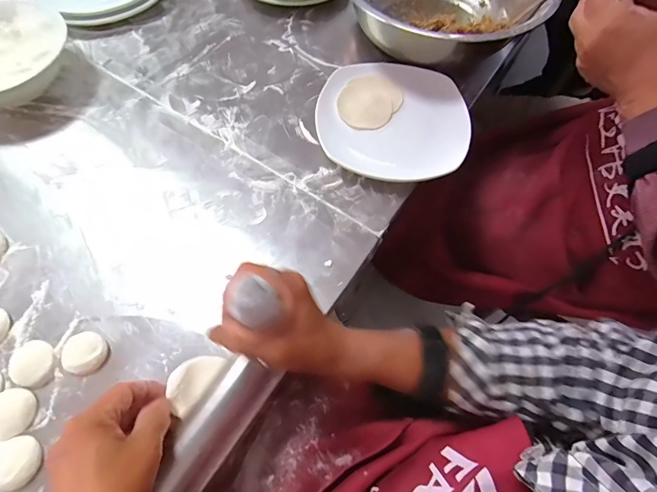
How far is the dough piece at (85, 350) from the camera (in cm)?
32.0
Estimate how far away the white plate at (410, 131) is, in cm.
44.6
